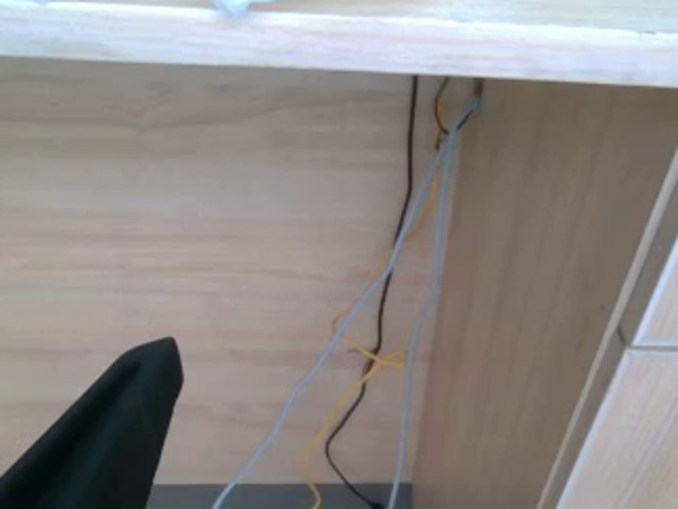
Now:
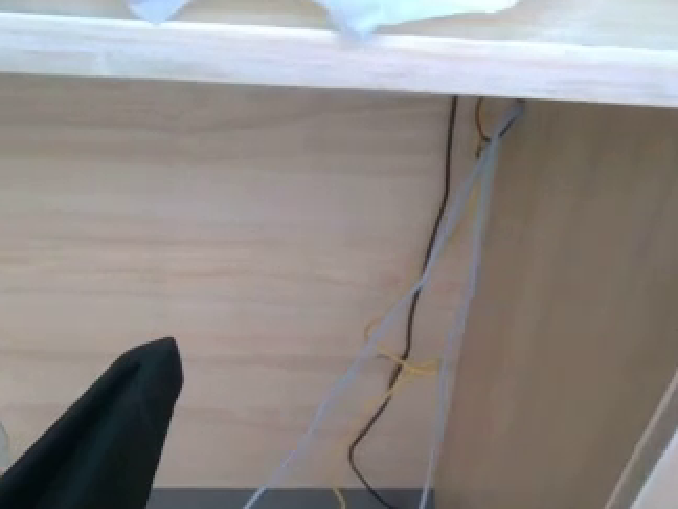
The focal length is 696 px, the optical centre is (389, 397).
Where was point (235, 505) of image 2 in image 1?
[206, 501]
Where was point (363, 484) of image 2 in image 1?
[340, 479]
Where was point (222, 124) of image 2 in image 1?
[185, 120]
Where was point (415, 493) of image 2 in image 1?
[387, 487]
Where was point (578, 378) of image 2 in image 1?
[523, 361]
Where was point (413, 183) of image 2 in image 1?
[375, 177]
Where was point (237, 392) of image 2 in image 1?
[211, 388]
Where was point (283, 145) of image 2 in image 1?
[246, 140]
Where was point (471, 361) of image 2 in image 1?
[439, 353]
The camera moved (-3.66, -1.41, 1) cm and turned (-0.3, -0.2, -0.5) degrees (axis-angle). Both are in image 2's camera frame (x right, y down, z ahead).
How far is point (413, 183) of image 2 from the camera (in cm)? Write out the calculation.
Match in image 1: (375, 177)
Lens distortion: small
With the camera's turn undone = (375, 177) rotated by (0.3, 0.2, 0.5) degrees = (379, 173)
Shift in x = 379 - 413 = -34 px
Pixels from centre = 379 - 389 = -10 px
Depth = (focal length * move right - pixels from centre * move ahead) / shift = (696 * (-3.66) - (-10) * 1) / (-34) = (-2547.36 - (-10)) / (-34) = -2537.36 / (-34) = 74.6 cm
